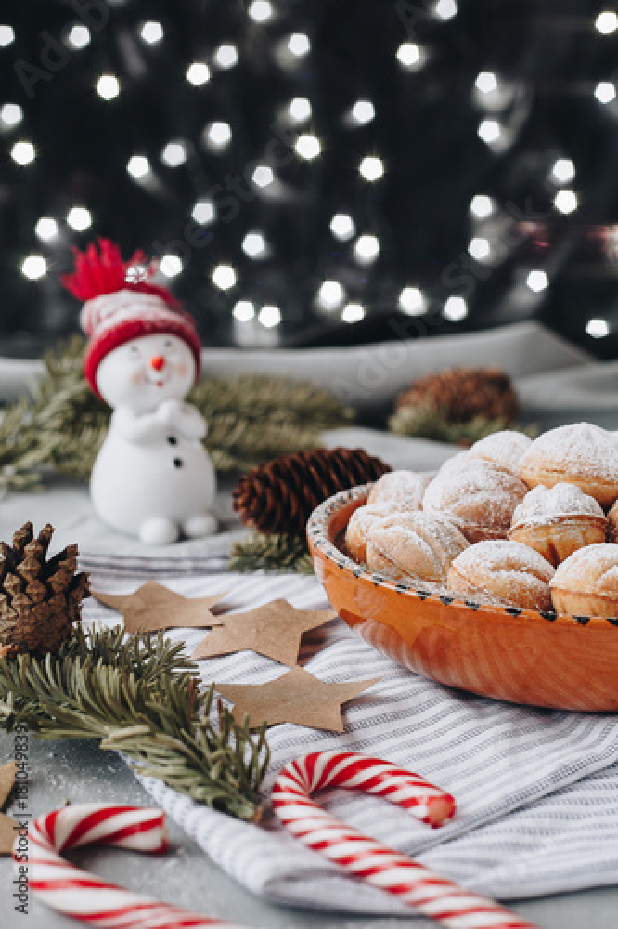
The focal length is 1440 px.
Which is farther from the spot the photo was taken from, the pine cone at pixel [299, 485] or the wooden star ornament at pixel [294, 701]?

pine cone

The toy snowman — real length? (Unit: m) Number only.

0.135

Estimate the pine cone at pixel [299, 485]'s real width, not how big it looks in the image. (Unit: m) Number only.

0.034

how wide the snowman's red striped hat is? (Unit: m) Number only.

0.056

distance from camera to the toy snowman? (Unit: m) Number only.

0.637

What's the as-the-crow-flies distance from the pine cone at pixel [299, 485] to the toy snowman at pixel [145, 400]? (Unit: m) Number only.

0.083

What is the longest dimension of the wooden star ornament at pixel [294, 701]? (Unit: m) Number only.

0.052

